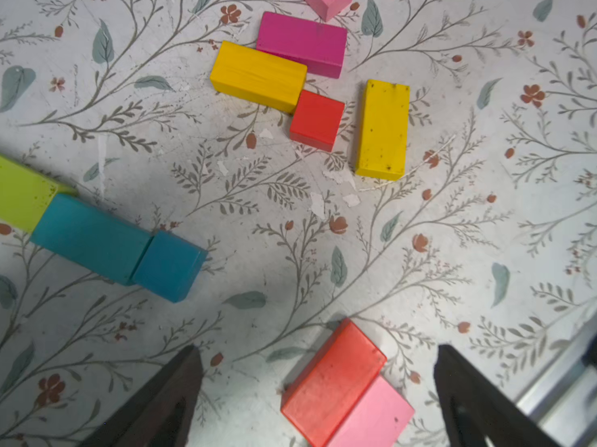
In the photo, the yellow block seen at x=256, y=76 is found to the left of the gripper.
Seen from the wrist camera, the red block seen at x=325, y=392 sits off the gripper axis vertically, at 2.7 inches down.
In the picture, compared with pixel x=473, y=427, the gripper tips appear higher.
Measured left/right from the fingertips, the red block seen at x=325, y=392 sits 0.2 inches to the right.
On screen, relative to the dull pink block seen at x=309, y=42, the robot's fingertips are lower.
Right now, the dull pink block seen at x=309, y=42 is 7.0 inches from the gripper tips.
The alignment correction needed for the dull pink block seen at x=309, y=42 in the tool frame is 0.2 inches to the left and 3.8 inches up.
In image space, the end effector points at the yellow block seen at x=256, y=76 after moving up.
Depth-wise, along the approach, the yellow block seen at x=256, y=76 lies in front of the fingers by 5.2 inches.
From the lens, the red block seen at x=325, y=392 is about 6.0 inches away.
